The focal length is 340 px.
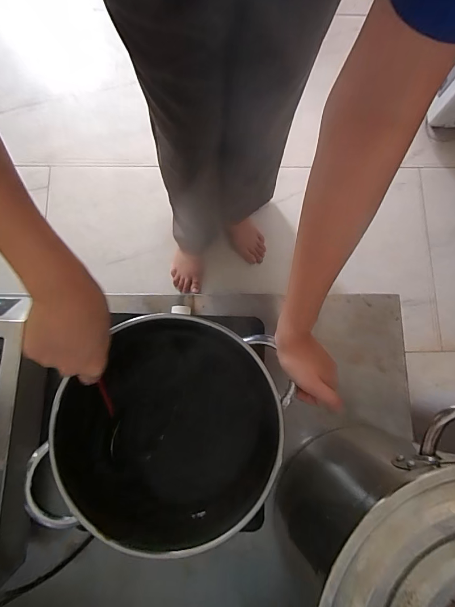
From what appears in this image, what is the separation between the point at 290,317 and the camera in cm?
37.2

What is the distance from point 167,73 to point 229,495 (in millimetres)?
569

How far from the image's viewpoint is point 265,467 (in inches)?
18.59

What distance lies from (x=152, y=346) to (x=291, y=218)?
657 mm

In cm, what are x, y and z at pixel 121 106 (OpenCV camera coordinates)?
(-36.4, -67.6, 116.9)

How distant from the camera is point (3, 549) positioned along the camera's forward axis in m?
0.454

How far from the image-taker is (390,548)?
28.6 centimetres

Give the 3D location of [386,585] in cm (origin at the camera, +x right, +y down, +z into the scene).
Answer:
(13.1, 23.4, 28.2)

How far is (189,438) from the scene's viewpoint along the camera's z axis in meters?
0.497

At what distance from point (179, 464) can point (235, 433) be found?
8.9 cm

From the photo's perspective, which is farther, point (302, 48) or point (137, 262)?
point (137, 262)

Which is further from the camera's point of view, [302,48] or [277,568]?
[277,568]

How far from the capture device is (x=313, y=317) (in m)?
0.370

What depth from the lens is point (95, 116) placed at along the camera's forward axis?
1129mm

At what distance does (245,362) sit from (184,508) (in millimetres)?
216

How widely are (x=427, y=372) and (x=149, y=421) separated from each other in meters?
0.910

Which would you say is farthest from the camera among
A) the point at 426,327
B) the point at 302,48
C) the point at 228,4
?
the point at 426,327

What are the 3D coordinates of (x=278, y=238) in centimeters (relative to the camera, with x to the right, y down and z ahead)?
(15.2, -19.4, 101.7)

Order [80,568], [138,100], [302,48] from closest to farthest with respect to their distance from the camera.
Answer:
1. [302,48]
2. [80,568]
3. [138,100]

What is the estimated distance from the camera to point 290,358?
39.2 centimetres

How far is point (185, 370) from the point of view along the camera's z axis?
1.746ft

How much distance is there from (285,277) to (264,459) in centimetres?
61.5

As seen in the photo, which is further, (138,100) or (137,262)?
(138,100)
